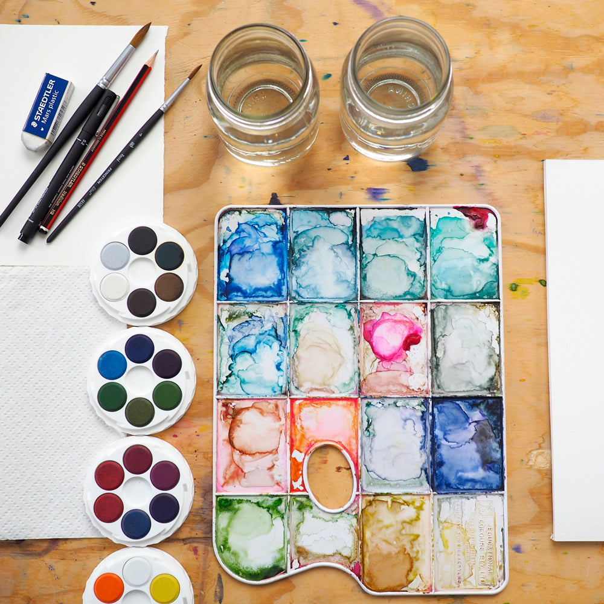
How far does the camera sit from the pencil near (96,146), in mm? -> 605 mm.
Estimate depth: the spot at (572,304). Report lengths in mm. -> 604 mm.
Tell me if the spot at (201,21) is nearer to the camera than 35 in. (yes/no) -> Yes.
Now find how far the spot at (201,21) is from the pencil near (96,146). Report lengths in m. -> 0.133 m.
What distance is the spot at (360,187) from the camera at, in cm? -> 60.8 cm.
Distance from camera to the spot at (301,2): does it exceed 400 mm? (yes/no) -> Yes.
